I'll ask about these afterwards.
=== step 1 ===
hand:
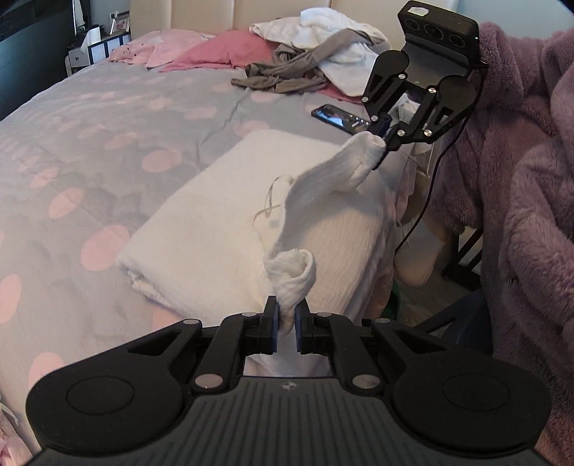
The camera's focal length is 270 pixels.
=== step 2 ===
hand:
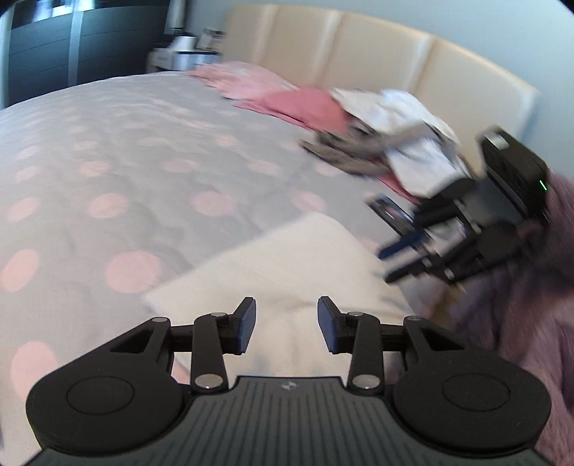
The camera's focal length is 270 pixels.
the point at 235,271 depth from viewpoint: 11.7 inches.
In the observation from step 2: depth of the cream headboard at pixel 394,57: 33.5 inches.
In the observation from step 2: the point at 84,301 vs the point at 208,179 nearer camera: The point at 84,301.
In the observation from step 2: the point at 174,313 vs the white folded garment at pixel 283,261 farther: The white folded garment at pixel 283,261.
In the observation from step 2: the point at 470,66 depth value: 25.8 inches.
